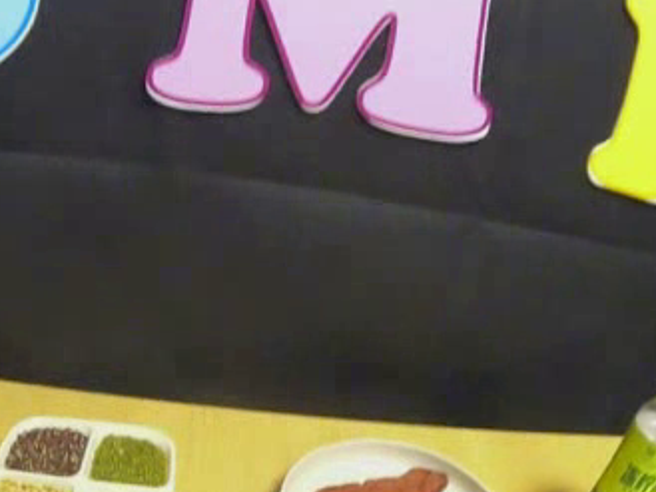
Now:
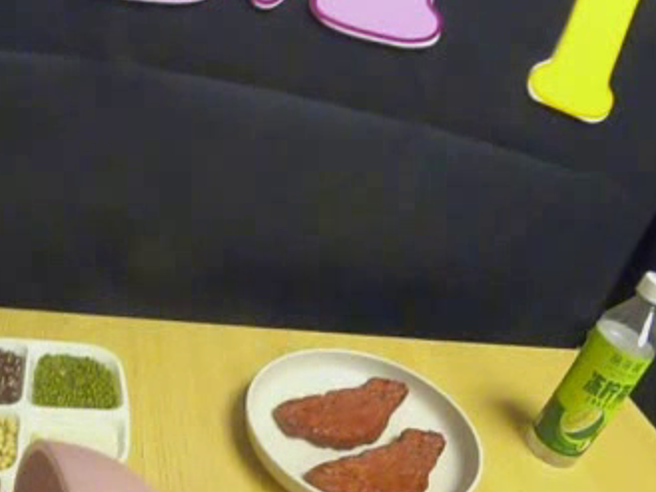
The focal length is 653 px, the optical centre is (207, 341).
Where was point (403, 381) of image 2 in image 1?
[444, 472]
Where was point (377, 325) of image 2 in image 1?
[432, 417]
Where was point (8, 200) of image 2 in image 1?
[86, 291]
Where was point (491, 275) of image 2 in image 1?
[560, 362]
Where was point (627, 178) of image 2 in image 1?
out of view
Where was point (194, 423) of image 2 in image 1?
out of view
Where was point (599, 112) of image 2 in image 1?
out of view
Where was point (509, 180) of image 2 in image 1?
[573, 266]
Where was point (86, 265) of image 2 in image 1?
[158, 352]
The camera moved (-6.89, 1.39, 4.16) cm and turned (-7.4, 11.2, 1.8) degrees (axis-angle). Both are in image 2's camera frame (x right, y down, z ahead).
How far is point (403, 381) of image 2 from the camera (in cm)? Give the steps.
In image 1: (444, 472)
Lens distortion: too large to triangulate
Estimated depth ≈ 56.2 cm
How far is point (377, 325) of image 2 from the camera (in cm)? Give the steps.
In image 1: (432, 417)
Lens distortion: too large to triangulate
Estimated depth ≈ 77.3 cm
